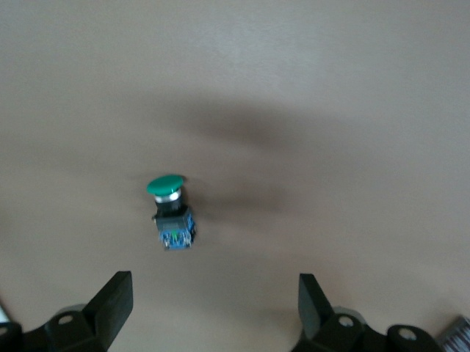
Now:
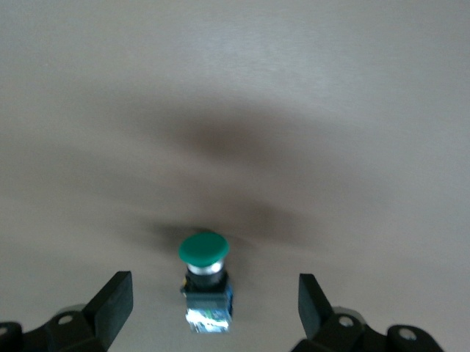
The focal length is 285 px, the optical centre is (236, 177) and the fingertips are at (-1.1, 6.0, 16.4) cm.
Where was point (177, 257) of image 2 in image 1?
[146, 191]
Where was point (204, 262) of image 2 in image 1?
[164, 192]
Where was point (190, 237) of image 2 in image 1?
[159, 178]
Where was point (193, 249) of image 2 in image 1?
[157, 184]
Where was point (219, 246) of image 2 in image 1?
[176, 181]
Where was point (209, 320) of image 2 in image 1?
[175, 239]
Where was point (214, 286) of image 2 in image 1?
[175, 211]
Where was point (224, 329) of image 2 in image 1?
[188, 246]
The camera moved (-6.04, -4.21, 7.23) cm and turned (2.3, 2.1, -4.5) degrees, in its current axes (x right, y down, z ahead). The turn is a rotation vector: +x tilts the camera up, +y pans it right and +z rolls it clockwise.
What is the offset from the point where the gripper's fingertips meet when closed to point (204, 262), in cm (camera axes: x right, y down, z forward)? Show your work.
In image 1: (164, 192)
Lens distortion: small
Corrected for the turn = (164, 192) rotated by (-2.3, -2.1, 4.5) degrees = (151, 198)
Disparity in y = 198 − 262 = -64 px
Pixels from centre = 198 − 177 = 21 px
Depth = (focal length × move down − pixels from centre × move ahead) ÷ disparity = (285 × (-4.21) − 21 × 7.23) ÷ (-64) = (-1199.85 − 151.83) ÷ (-64) = -1351.68 ÷ (-64) = 21.1 cm
Right of the camera = (x − centre x) × depth ÷ focal length = (204 − 236) × 21.1 ÷ 285 = -2.4 cm
Down from the camera = (y − centre y) × depth ÷ focal length = (262 − 177) × 21.1 ÷ 285 = 6.3 cm
From the fingertips = (right, down, depth) − fingertips = (-2.4, 6.3, 21.1) − (-1.1, 6.0, 16.4) = (-1.3, 0.3, 4.7) cm
Is that point where the fingertips would close? no
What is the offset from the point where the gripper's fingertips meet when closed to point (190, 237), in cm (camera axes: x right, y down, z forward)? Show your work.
In image 1: (159, 178)
Lens distortion: small
Corrected for the turn = (159, 178) rotated by (-2.3, -2.1, 4.5) degrees = (147, 183)
Disparity in y = 183 − 237 = -54 px
Pixels from centre = 183 − 177 = 6 px
Depth = (focal length × move down − pixels from centre × move ahead) ÷ disparity = (285 × (-4.21) − 6 × 7.23) ÷ (-54) = (-1199.85 − 43.38) ÷ (-54) = -1243.23 ÷ (-54) = 23.0 cm
Right of the camera = (x − centre x) × depth ÷ focal length = (190 − 236) × 23.0 ÷ 285 = -3.7 cm
Down from the camera = (y − centre y) × depth ÷ focal length = (237 − 177) × 23.0 ÷ 285 = 4.8 cm
From the fingertips = (right, down, depth) − fingertips = (-3.7, 4.8, 23.0) − (-1.1, 6.0, 16.4) = (-2.6, -1.2, 6.6) cm
Is that point where the fingertips would close? no
